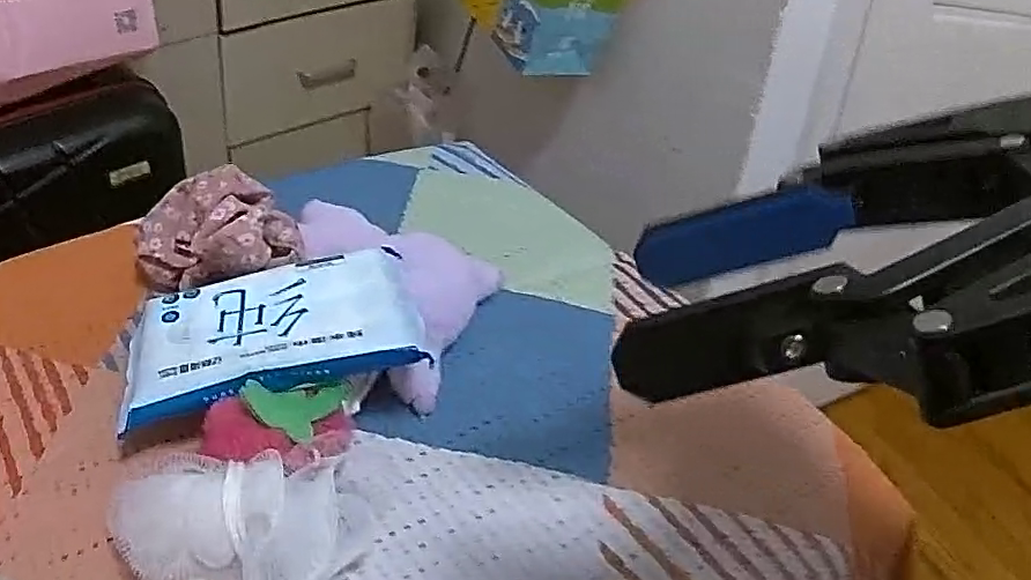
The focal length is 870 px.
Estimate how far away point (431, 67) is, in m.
1.28
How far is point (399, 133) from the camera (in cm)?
131.5
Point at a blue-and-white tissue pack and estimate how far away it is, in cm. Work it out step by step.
Location: (329, 318)
Opposite edges: (127, 370), (409, 297)
Span in the image = √((409 − 127)² + (370 − 297)²) = 291 px
Physical span ≈ 12.1 cm
Depth = focal length × physical span ÷ span in the image = 870 × 12.1 ÷ 291 = 36.2 cm
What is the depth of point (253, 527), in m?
0.28
